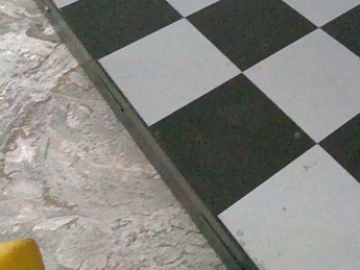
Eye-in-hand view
(1) I'm trying to aim at the checkered board located at (300, 28) — tell me the sideways and up/down shift.
Solution: 2.5 cm right and 2.8 cm up to line up with the checkered board located at (300, 28).
(2) What's the approach distance from the fingertips to the checkered board located at (300, 28)?
Solution: Looks like 9.4 cm.
